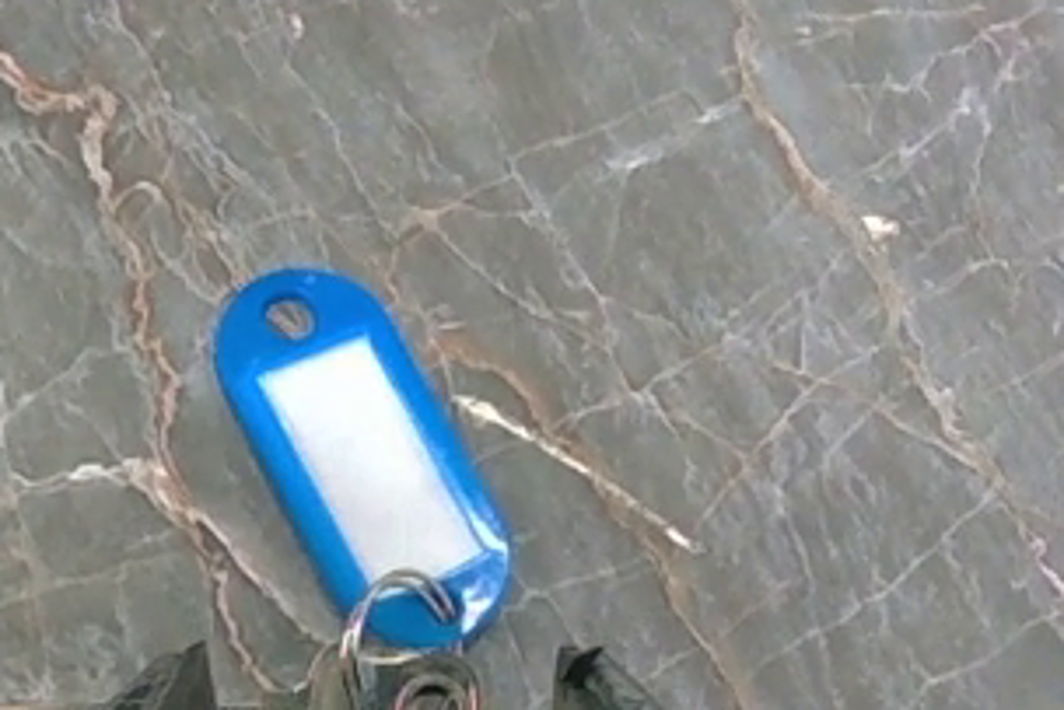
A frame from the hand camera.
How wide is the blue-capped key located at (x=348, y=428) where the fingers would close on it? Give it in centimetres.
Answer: 2.1cm
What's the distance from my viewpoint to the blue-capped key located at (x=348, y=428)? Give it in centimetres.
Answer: 17.0cm
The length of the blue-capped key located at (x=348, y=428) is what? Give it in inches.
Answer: 1.9in
